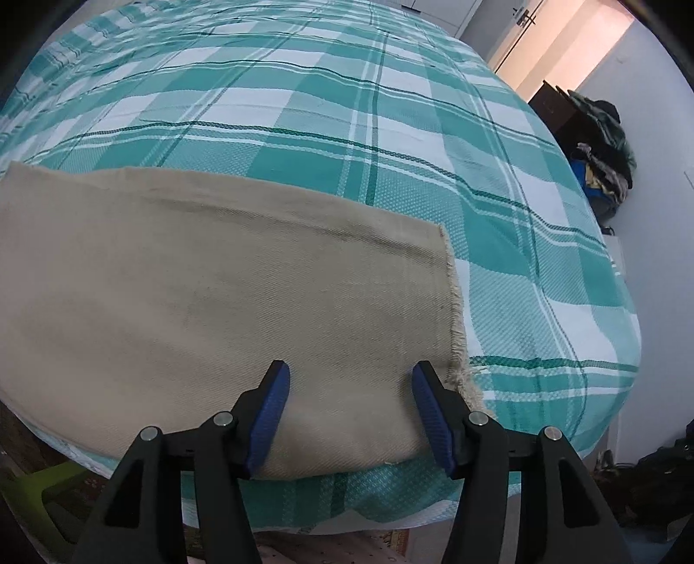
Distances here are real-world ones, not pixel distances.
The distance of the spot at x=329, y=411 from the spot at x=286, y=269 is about 0.07m.
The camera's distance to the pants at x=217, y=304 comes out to 0.11m.
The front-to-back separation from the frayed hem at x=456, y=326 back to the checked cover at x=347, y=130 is 0.08m.
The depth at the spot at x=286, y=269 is 0.13m.
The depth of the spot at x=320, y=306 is 0.12m.
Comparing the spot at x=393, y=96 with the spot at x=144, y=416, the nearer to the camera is the spot at x=144, y=416.
